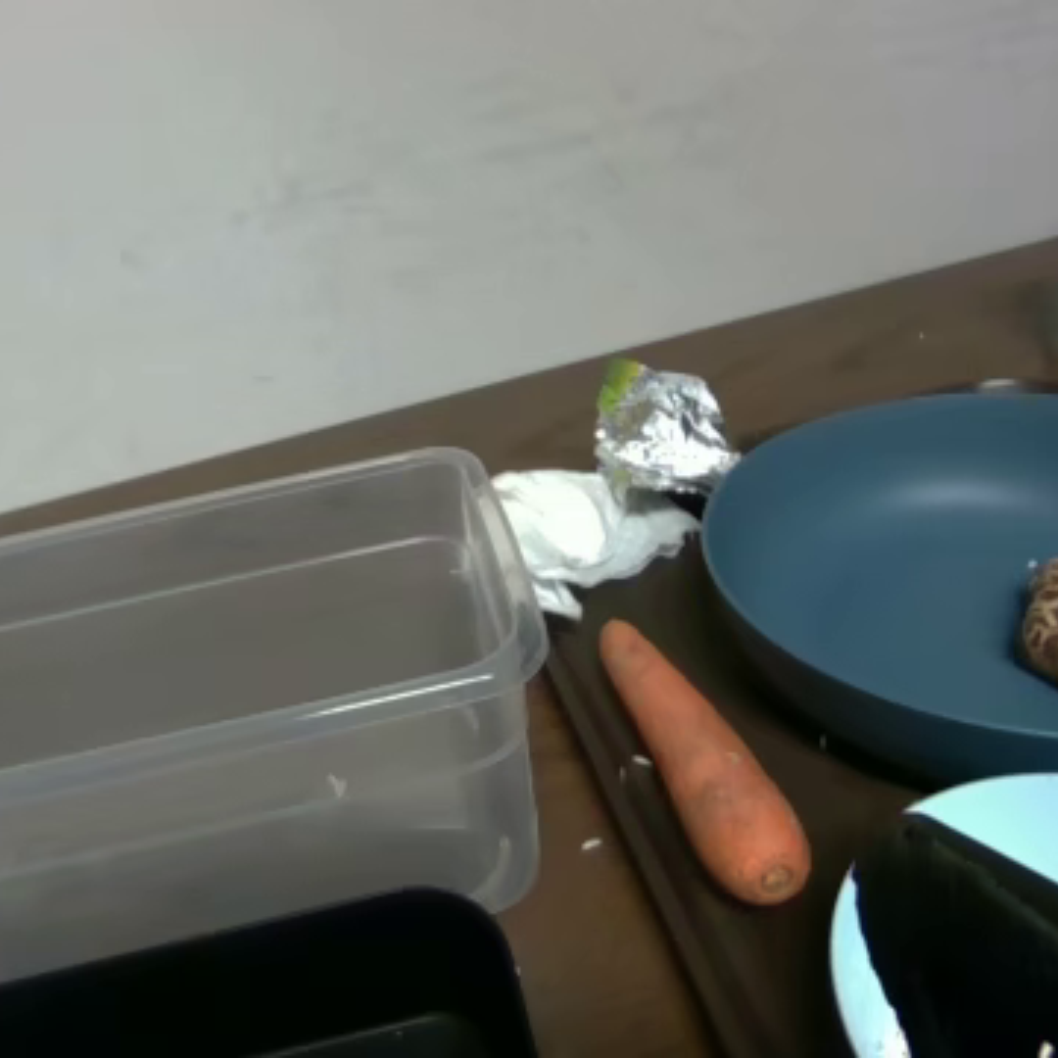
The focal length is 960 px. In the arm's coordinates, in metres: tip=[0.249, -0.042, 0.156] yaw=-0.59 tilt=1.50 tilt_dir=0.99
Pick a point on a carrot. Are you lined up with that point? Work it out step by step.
Carrot: pixel (739, 818)
Going straight down, the gripper lands: below the image
Error right in the image ≈ 0.069 m
Error up in the image ≈ 0.120 m
Image right, in the arm's axes = (cos(yaw), sin(yaw)) = (cos(-0.59), sin(-0.59)) = (0.831, -0.556)
Image up, in the arm's axes = (-sin(yaw), cos(yaw)) = (0.556, 0.831)
Move = error right × image right + error up × image up = 0.069 × (0.831, -0.556) + 0.120 × (0.556, 0.831) = (0.124, 0.061) m
Goal = tip + move = (0.249, -0.042) + (0.124, 0.061) = (0.373, 0.019) m
Length of the move = √(0.124² + 0.061²) = 0.138 m
Lined up (within 0.02 m)? 0.138 ≥ 0.02, so no
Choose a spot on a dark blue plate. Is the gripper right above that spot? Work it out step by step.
Dark blue plate: pixel (883, 518)
Going straight down, the gripper lands: below the image
Error right in the image ≈ 0.173 m
Error up in the image ≈ 0.276 m
Image right, in the arm's axes = (cos(yaw), sin(yaw)) = (cos(-0.59), sin(-0.59)) = (0.831, -0.556)
Image up, in the arm's axes = (-sin(yaw), cos(yaw)) = (0.556, 0.831)
Move = error right × image right + error up × image up = 0.173 × (0.831, -0.556) + 0.276 × (0.556, 0.831) = (0.297, 0.133) m
Goal = tip + move = (0.249, -0.042) + (0.297, 0.133) = (0.546, 0.091) m
Length of the move = √(0.297² + 0.133²) = 0.325 m
Lined up (within 0.02 m)? 0.325 ≥ 0.02, so no
